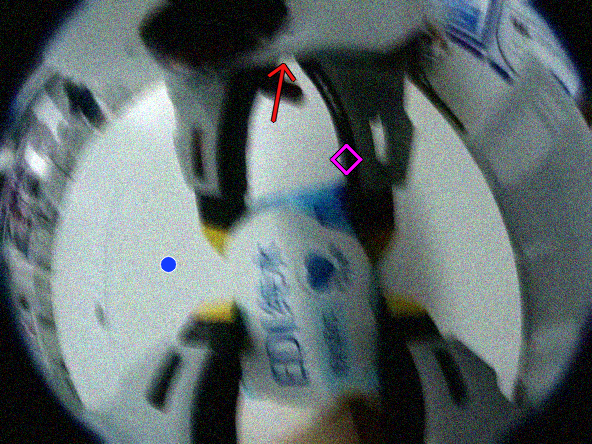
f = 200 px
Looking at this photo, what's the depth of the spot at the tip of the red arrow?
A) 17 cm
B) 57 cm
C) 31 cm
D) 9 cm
C
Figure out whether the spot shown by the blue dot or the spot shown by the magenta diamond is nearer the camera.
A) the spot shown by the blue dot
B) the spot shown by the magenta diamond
B
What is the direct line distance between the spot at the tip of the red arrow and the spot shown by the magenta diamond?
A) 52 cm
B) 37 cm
B
